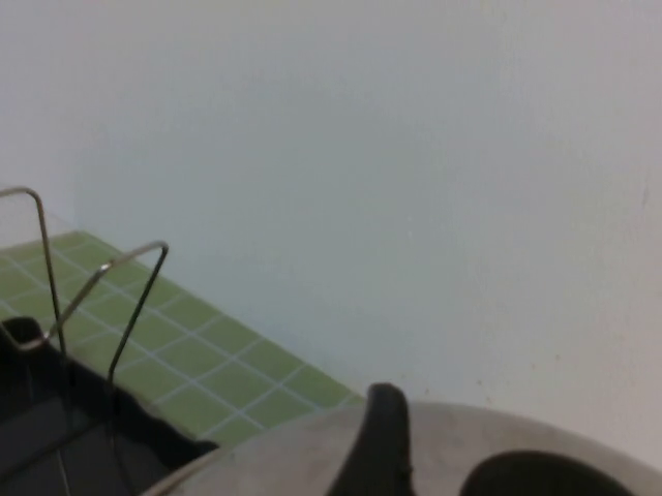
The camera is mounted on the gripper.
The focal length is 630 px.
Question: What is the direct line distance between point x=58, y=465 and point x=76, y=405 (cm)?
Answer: ~5.3 cm.

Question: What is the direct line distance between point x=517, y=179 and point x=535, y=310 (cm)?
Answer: ~7.9 cm.

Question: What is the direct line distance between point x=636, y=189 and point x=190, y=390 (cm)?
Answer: ~30.0 cm.

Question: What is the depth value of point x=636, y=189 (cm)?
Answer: ~32.4 cm.

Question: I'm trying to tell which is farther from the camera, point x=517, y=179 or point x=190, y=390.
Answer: Point x=190, y=390.

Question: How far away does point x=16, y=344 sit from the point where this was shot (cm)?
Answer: ~43.8 cm.

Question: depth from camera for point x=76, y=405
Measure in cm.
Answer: ~41.3 cm.

